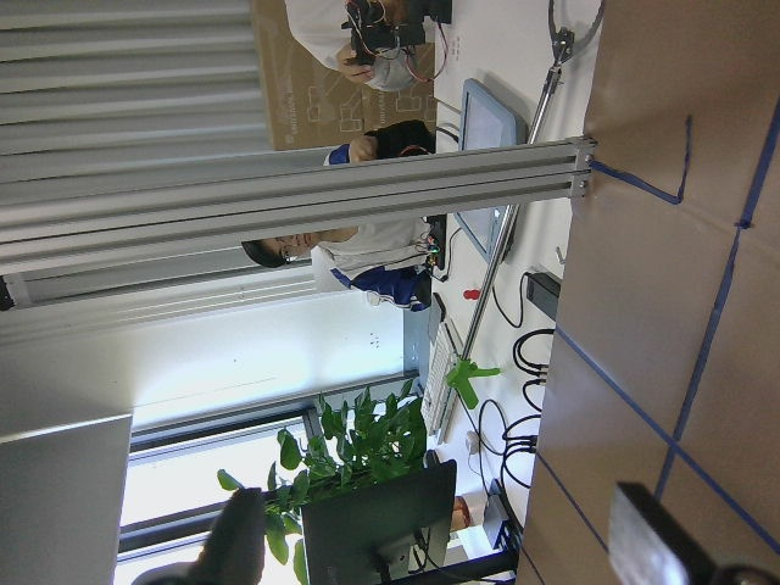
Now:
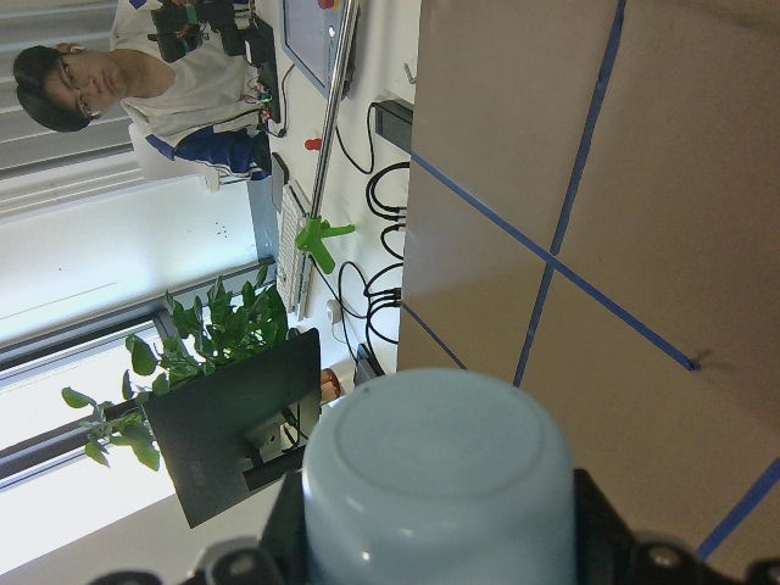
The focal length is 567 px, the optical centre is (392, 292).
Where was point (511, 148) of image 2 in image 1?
[641, 342]
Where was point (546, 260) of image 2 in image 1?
[669, 444]
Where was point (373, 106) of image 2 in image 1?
[526, 275]
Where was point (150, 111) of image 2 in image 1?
[336, 252]
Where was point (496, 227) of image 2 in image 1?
[626, 405]
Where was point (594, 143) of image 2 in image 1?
[711, 355]
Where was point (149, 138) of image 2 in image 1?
[332, 270]
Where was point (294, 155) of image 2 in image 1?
[452, 299]
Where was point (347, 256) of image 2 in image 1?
[490, 394]
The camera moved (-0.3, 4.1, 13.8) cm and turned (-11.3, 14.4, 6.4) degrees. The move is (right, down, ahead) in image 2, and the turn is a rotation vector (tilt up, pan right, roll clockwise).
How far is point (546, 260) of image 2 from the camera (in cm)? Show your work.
Same point in image 1: (669, 444)
Lens distortion: small
With the camera's turn undone = (669, 444) rotated by (11.3, -14.4, -6.4) degrees = (511, 300)
Disparity in y = 300 − 260 = 40 px
Pixels from centre = 300 − 292 = 8 px
Depth = (focal length × move down − pixels from centre × move ahead) / disparity = (567 × 4.1 − 8 × 13.8) / 40 = (2324.7 − 110.4) / 40 = 2214.3 / 40 = 55.4 cm
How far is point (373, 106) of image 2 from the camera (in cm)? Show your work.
Same point in image 1: (526, 275)
Lens distortion: small
With the camera's turn undone = (526, 275) rotated by (11.3, -14.4, -6.4) degrees = (374, 155)
Disparity in y = 155 − 106 = 49 px
Pixels from centre = 155 − 292 = -137 px
Depth = (focal length × move down − pixels from centre × move ahead) / disparity = (567 × 4.1 − (-137) × 13.8) / 49 = (2324.7 − (-1890.6)) / 49 = 4215.3 / 49 = 86.0 cm
